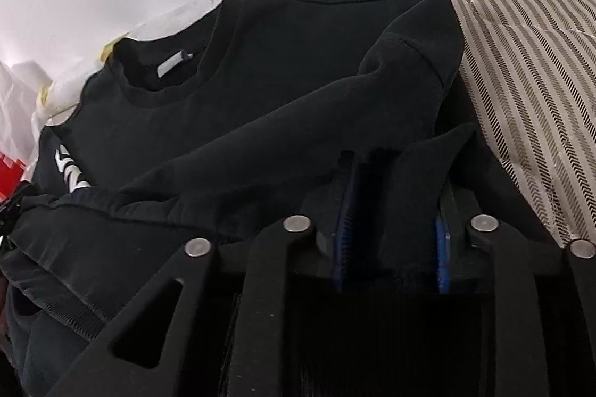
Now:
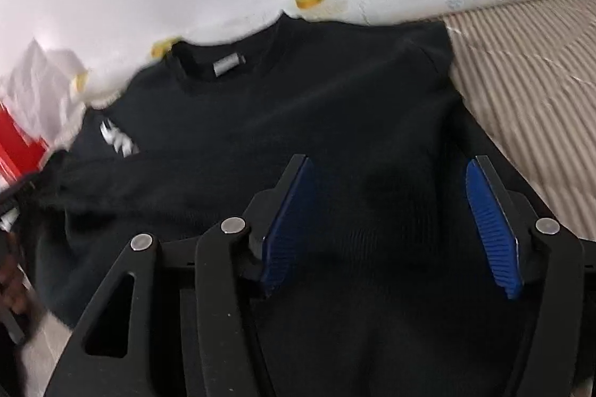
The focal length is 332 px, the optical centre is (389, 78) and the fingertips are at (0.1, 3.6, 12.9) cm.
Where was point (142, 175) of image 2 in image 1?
[74, 231]
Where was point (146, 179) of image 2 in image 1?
[77, 236]
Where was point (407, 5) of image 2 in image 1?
out of view
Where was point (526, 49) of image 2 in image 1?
[560, 21]
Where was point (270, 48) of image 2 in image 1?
[211, 39]
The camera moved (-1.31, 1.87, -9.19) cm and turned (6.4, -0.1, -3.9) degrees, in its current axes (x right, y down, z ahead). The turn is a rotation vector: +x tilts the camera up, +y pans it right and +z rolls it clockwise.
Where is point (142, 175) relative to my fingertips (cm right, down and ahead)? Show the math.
In image 1: (74, 231)
Lens distortion: too large to triangulate
Depth ≈ 22.7 cm
Right of the camera ≈ -22.0 cm
Down from the camera ≈ 8.7 cm
Offset = (right, down, depth) - fingertips = (-22.0, 8.7, 22.7) - (0.1, 3.6, 12.9) = (-22.1, 5.1, 9.8) cm
Between the fingers? no
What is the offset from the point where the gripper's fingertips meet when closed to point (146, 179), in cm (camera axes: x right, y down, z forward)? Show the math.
In image 1: (77, 236)
Lens distortion: too large to triangulate
Depth ≈ 22.4 cm
Right of the camera ≈ -21.3 cm
Down from the camera ≈ 8.8 cm
Offset = (right, down, depth) - fingertips = (-21.3, 8.8, 22.4) - (0.1, 3.6, 12.9) = (-21.4, 5.2, 9.5) cm
Between the fingers? no
